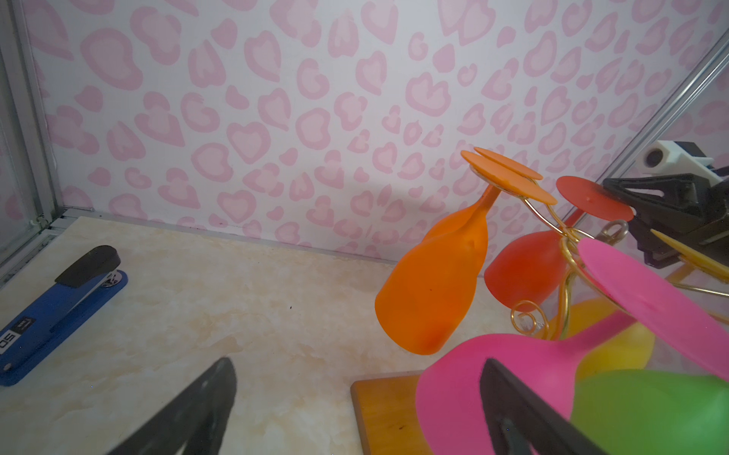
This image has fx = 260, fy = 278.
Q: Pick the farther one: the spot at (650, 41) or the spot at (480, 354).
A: The farther one is the spot at (650, 41).
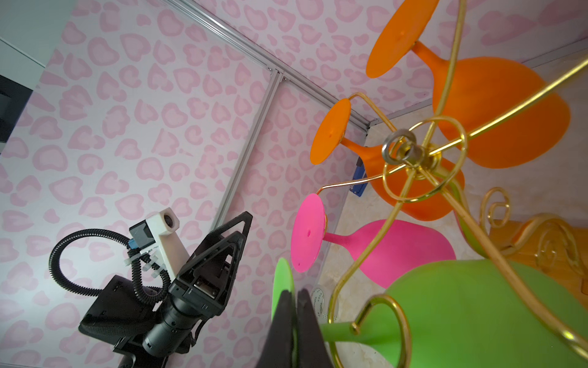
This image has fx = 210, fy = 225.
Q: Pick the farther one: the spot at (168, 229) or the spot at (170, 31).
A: The farther one is the spot at (170, 31).
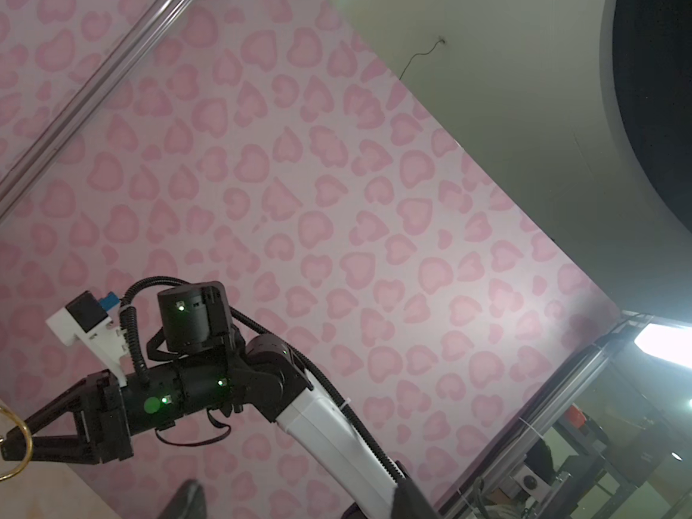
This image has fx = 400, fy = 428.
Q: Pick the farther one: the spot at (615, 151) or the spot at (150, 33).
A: The farther one is the spot at (615, 151).
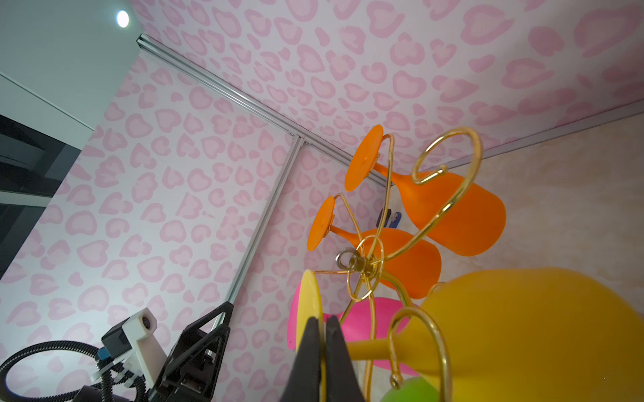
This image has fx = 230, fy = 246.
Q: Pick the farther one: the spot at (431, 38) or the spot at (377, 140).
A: The farther one is the spot at (431, 38).
